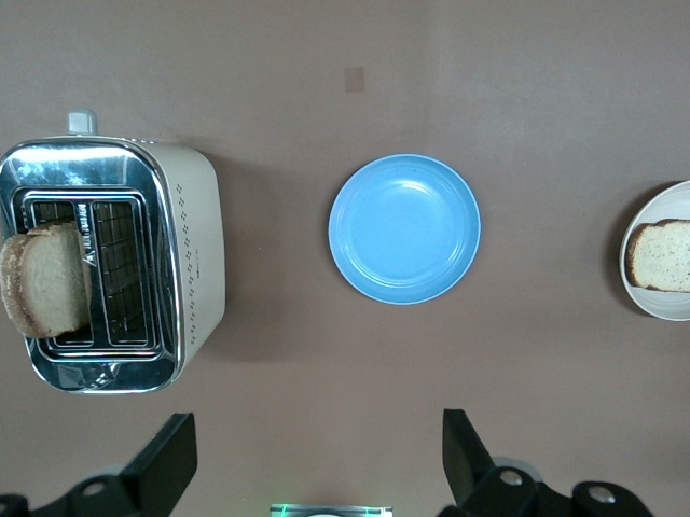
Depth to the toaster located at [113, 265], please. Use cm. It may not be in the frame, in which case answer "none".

40.6 centimeters.

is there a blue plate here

Yes.

